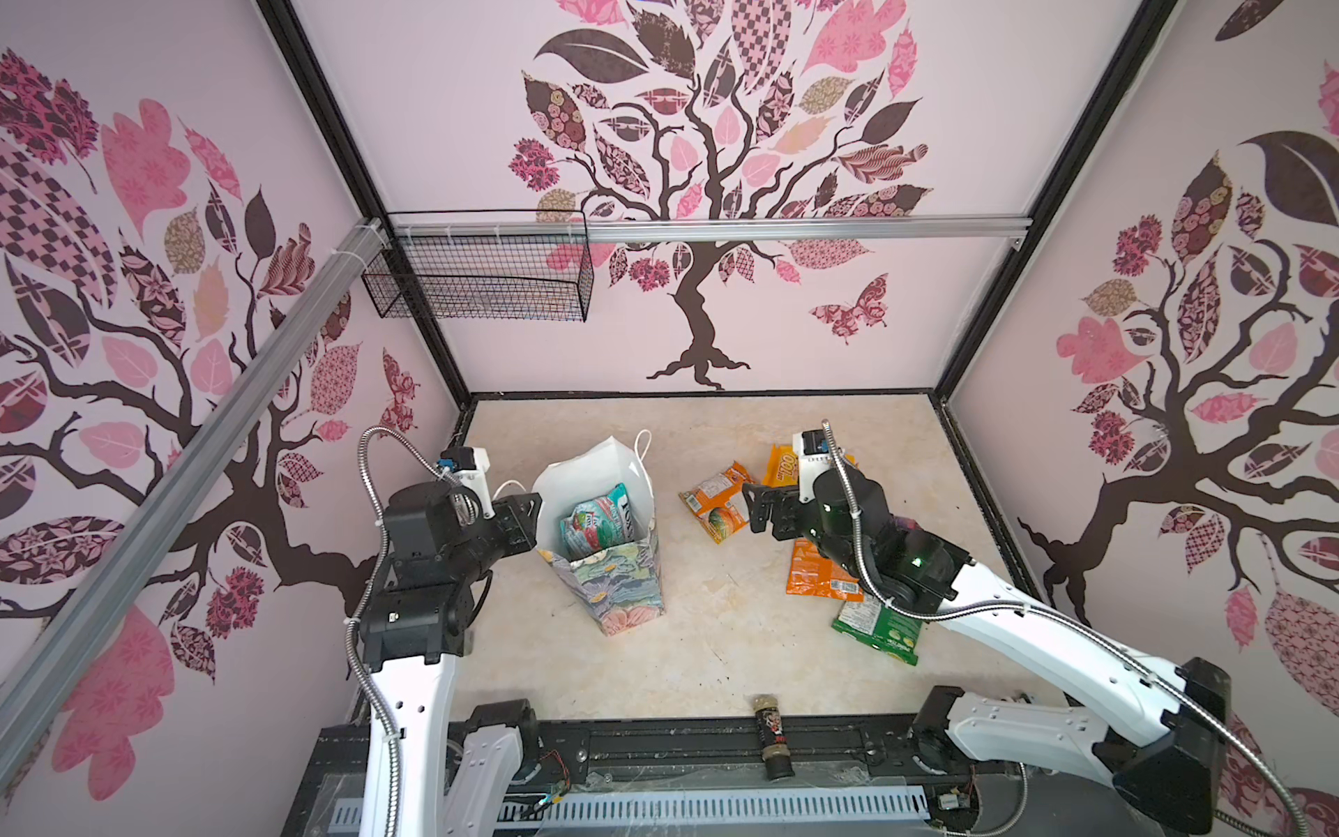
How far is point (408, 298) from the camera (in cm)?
100.5
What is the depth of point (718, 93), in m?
0.786
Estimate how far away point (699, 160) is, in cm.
86.6
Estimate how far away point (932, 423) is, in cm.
118.4
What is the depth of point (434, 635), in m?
0.445
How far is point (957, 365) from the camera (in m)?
1.191
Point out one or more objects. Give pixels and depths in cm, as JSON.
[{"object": "teal snack bag", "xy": [607, 524], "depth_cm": 88.9}, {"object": "small brown black bottle", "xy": [766, 707], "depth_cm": 76.7}, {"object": "black wire basket", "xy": [445, 261], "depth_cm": 95.6}]
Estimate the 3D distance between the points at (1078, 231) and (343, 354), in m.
1.268
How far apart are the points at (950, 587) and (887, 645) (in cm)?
39.4
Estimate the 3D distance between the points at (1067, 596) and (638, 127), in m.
1.100
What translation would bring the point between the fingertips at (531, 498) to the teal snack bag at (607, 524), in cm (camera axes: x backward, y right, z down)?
-18.1, 7.9, 6.6
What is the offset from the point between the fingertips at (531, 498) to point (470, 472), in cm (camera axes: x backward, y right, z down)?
10.1, -4.3, -4.2
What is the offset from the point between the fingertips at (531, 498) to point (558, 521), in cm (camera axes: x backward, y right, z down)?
-12.5, 0.6, 5.2
